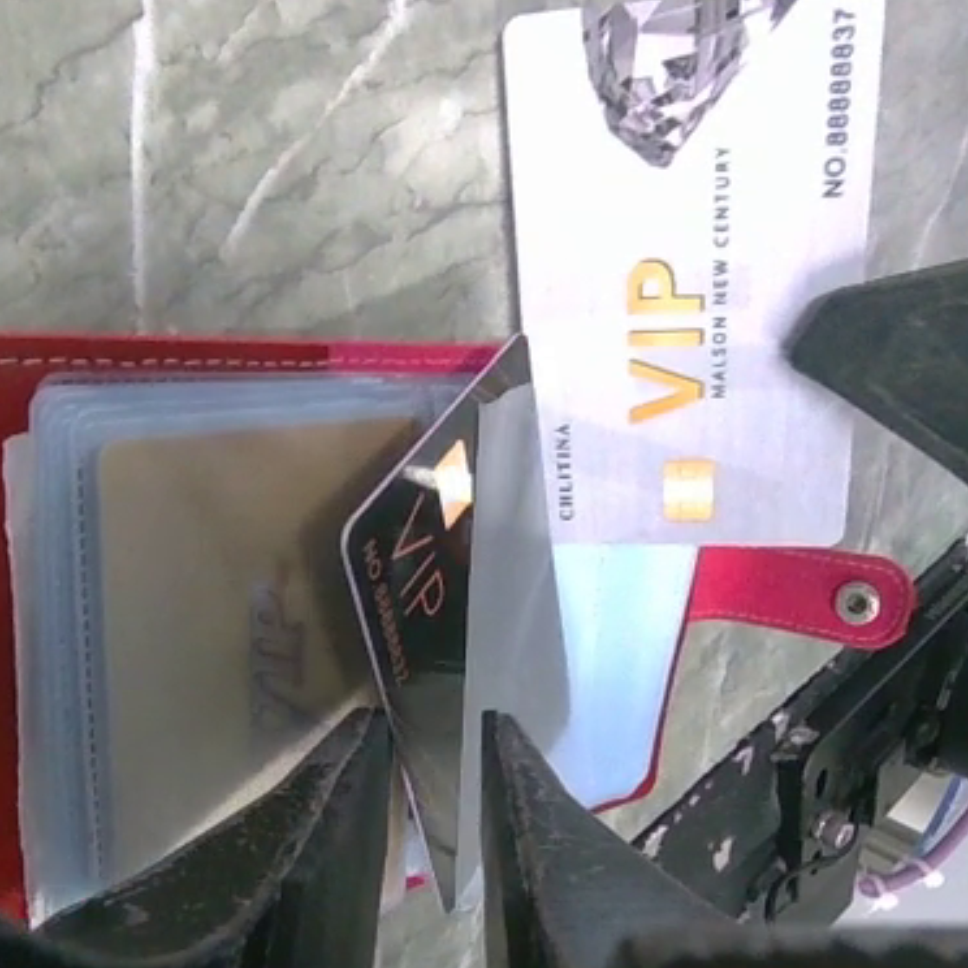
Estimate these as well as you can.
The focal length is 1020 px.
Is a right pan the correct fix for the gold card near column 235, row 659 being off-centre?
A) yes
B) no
B

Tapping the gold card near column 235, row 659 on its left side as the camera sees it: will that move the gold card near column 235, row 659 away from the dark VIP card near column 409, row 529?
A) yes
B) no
B

